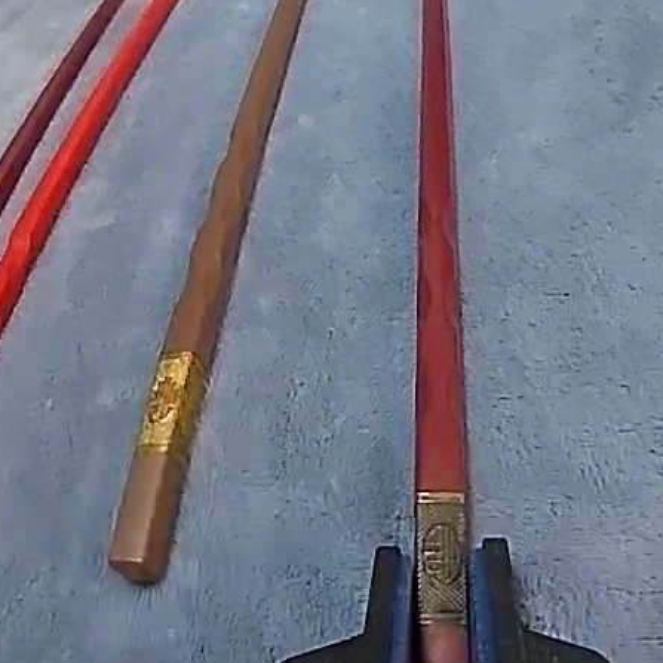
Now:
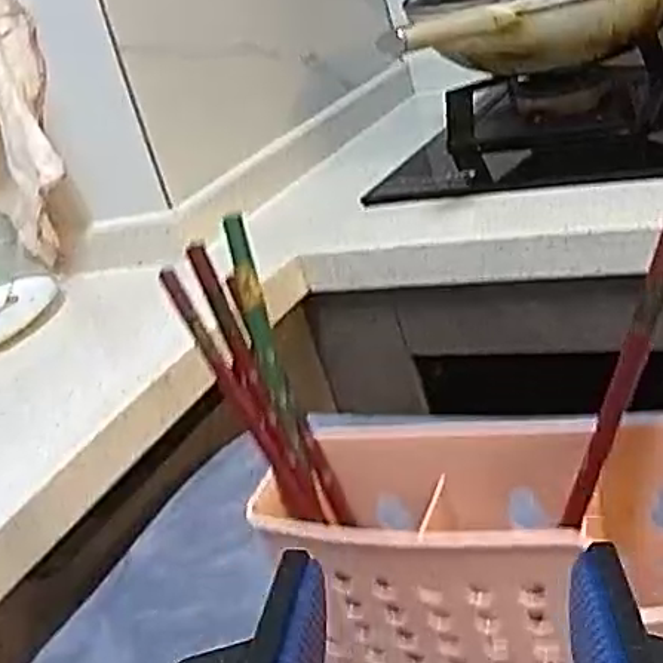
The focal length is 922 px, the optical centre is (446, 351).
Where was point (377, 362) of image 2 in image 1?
out of view
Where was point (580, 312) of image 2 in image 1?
out of view
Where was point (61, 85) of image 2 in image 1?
out of view
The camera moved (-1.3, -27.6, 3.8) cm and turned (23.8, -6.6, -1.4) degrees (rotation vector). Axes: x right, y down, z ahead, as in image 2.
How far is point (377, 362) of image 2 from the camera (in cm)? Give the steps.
Match in image 1: out of view, so can't triangulate
Depth by eye ~ 90.2 cm
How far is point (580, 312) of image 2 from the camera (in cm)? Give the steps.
Match in image 1: out of view, so can't triangulate
Depth by eye ~ 78.6 cm
